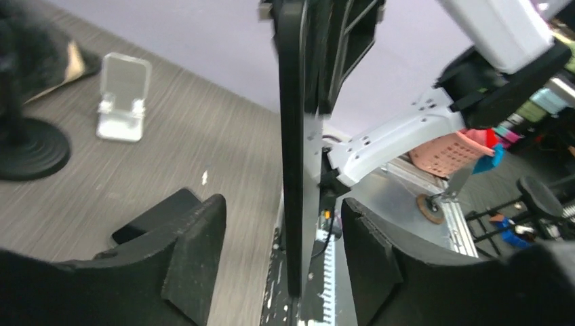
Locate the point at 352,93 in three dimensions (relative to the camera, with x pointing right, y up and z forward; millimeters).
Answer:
(168, 182, 747)

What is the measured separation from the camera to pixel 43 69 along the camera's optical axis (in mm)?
417

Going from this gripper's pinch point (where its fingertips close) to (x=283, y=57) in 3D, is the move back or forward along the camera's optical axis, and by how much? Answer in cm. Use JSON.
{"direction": "back", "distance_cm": 6.2}

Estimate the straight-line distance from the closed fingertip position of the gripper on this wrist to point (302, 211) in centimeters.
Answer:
2.9

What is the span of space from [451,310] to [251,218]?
49.2cm

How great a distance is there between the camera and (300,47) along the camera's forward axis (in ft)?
0.279

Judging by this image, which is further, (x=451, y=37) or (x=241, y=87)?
(x=241, y=87)

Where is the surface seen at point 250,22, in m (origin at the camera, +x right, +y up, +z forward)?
(-0.081, 0.314, 0.645)

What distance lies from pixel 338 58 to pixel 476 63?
0.339m

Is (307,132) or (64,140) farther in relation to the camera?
(64,140)

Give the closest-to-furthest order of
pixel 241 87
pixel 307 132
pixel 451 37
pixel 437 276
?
1. pixel 437 276
2. pixel 307 132
3. pixel 451 37
4. pixel 241 87

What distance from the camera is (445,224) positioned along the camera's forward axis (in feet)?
2.663

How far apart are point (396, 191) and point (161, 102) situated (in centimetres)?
62.5

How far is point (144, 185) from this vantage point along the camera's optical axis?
475mm

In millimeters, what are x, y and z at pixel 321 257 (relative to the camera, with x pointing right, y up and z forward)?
(64, -173, 550)

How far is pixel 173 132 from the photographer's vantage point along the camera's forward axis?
56.8 centimetres

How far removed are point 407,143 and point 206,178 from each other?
1.145 feet

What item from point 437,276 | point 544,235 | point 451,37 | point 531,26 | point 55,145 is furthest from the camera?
point 544,235

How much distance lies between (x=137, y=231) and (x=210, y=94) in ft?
1.232

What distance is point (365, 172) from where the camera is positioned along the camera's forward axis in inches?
18.33

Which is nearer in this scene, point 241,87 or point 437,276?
point 437,276

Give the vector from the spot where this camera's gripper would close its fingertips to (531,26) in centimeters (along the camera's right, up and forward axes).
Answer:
(25.9, 16.3, 15.5)

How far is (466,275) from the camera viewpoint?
0.153 ft

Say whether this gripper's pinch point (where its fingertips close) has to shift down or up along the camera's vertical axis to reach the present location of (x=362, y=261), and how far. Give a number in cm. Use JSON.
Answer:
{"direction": "down", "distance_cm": 1.7}

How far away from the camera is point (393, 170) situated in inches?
33.70

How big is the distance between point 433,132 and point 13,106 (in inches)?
22.40

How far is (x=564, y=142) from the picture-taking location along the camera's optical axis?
13.747ft
